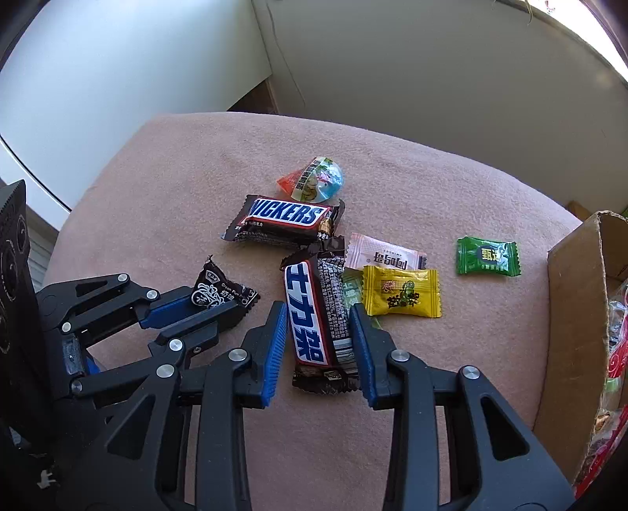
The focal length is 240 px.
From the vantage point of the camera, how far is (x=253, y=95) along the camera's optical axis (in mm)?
646

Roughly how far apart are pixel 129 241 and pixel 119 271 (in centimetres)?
3.1

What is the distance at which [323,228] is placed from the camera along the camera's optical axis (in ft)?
0.44

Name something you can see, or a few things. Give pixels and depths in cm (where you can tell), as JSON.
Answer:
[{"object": "green candy", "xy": [487, 256], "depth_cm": 12.3}, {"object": "blue Chinese label", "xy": [311, 311], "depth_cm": 11.2}, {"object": "pink cloth", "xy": [157, 197], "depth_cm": 20.2}, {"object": "yellow candy", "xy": [400, 293], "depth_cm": 12.0}, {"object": "cardboard box", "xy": [569, 315]}, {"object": "pale pink packet", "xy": [383, 256], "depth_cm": 13.3}]

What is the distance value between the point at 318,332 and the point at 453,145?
61.8 centimetres

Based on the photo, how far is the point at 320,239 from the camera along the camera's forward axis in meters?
0.13

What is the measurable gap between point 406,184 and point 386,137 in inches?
2.29

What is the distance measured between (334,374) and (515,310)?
118 mm

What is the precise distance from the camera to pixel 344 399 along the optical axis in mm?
110

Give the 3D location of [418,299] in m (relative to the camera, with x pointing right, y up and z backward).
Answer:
(0.056, -0.028, -0.121)

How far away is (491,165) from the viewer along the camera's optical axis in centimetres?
49.1

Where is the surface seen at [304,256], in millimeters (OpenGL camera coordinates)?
(-6, -4, -127)

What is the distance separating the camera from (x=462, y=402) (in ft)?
0.17

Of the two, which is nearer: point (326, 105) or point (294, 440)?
point (294, 440)

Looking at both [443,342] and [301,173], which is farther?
[301,173]

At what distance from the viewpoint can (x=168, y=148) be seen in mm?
242

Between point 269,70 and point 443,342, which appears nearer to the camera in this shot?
point 443,342

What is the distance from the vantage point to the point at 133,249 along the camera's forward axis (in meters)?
0.18
